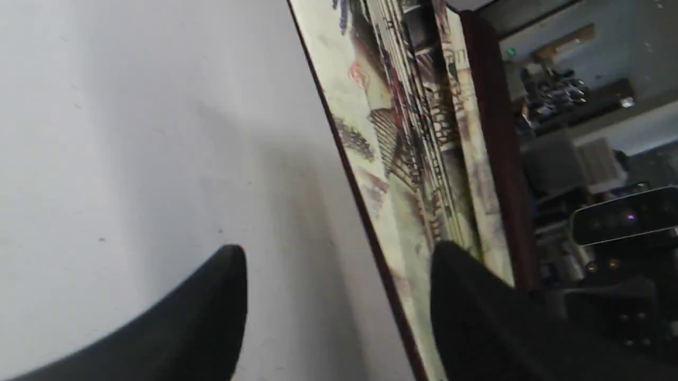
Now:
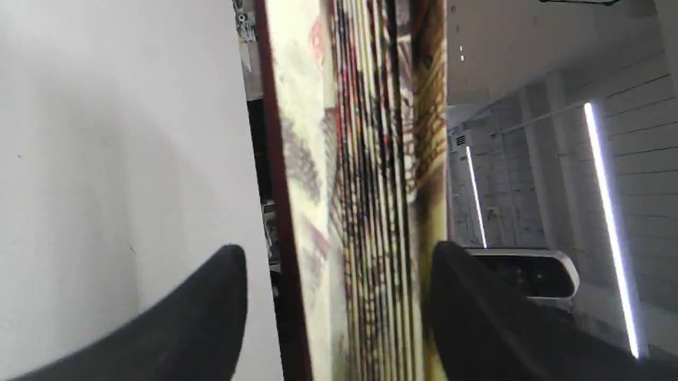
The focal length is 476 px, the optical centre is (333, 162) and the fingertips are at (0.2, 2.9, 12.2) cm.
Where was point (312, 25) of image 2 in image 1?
[350, 66]
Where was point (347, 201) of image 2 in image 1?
[410, 163]
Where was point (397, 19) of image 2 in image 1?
[413, 42]
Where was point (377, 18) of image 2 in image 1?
[402, 47]
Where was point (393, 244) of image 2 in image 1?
[440, 181]
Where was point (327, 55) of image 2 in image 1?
[373, 79]
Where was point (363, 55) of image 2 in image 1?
[400, 71]
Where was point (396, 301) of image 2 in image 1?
[448, 217]
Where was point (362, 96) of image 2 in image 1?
[405, 95]
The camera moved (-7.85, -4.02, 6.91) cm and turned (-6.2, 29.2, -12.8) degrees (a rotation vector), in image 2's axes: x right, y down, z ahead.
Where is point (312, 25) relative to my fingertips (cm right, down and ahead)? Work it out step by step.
Same point in image 1: (350, 66)
Lens distortion: small
With the camera's turn undone = (350, 66) rotated by (6.2, -29.2, 12.8) degrees = (120, -27)
Disparity in x = 120 - 312 = -192 px
Pixels from centre = 120 - 333 = -213 px
Depth = (focal length * move right - pixels from centre * move ahead) / disparity = (476 * (-7.85) - (-213) * 6.91) / (-192) = (-3736.6 - (-1471.83)) / (-192) = -2264.77 / (-192) = 11.8 cm
Right of the camera = (x - centre x) * depth / focal length = (312 - 333) * 11.8 / 476 = -0.5 cm
Down from the camera = (y - centre y) * depth / focal length = (25 - 162) * 11.8 / 476 = -3.4 cm
From the fingertips = (right, down, depth) - fingertips = (-0.5, -3.4, 11.8) - (0.2, 2.9, 12.2) = (-0.7, -6.3, -0.4) cm
Between the fingers? no
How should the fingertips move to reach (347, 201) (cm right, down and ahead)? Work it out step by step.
Same point in image 1: (410, 163)
Lens distortion: small
With the camera's turn undone = (410, 163) rotated by (6.2, -29.2, 12.8) degrees = (165, 99)
Disparity in x = 165 - 347 = -182 px
Pixels from centre = 165 - 333 = -168 px
Depth = (focal length * move right - pixels from centre * move ahead) / disparity = (476 * (-7.85) - (-168) * 6.91) / (-182) = (-3736.6 - (-1160.88)) / (-182) = -2575.72 / (-182) = 14.2 cm
Right of the camera = (x - centre x) * depth / focal length = (347 - 333) * 14.2 / 476 = 0.4 cm
Down from the camera = (y - centre y) * depth / focal length = (201 - 162) * 14.2 / 476 = 1.2 cm
From the fingertips = (right, down, depth) - fingertips = (0.4, 1.2, 14.2) - (0.2, 2.9, 12.2) = (0.2, -1.7, 2.0) cm
Between the fingers? no
